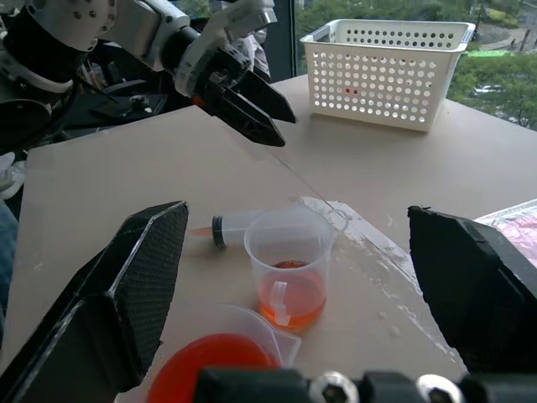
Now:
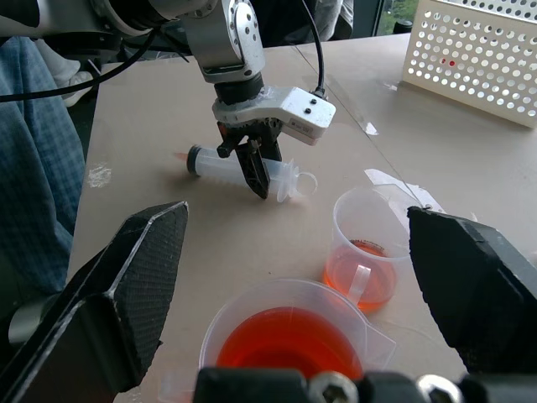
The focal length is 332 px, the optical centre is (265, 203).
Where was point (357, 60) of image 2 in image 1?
hidden
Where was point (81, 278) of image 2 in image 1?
on the gripper
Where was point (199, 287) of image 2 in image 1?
hidden
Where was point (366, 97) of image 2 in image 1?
hidden
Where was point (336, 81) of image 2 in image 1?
hidden
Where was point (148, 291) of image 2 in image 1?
on the gripper
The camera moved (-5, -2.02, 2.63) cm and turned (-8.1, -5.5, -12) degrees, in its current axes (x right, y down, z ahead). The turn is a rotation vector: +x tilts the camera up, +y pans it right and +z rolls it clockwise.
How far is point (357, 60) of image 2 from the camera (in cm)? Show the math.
Match in image 1: hidden, so can't triangulate
Estimated depth ≈ 62.5 cm
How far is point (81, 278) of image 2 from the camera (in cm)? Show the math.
Match in image 1: it moves with the camera, so can't triangulate
Estimated depth ≈ 6.2 cm
